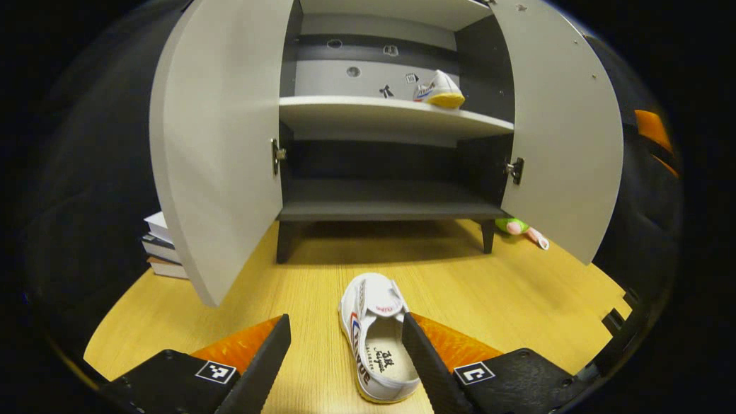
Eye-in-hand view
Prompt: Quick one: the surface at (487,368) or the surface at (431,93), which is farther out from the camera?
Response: surface at (431,93)

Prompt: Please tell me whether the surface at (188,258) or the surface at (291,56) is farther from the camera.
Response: surface at (291,56)

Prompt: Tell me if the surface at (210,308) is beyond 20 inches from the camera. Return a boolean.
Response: False

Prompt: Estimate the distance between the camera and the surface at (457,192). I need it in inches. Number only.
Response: 23.2

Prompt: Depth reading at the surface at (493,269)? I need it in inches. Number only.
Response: 18.2

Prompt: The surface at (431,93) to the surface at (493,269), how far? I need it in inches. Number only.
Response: 18.2

